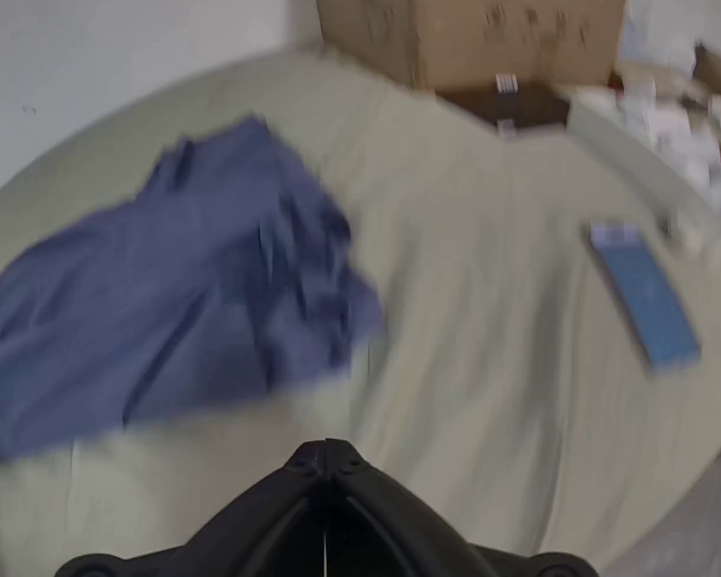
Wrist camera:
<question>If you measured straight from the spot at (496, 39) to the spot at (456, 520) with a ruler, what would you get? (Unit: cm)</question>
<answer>64.5 centimeters</answer>
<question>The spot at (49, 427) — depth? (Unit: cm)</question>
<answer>18.8 centimeters</answer>
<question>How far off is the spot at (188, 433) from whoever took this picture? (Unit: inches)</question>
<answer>7.5 inches</answer>
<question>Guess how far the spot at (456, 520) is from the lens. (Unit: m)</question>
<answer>0.153 meters</answer>
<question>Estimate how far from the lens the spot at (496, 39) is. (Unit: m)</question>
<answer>0.441 meters</answer>
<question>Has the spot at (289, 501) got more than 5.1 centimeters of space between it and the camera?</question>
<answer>Yes</answer>
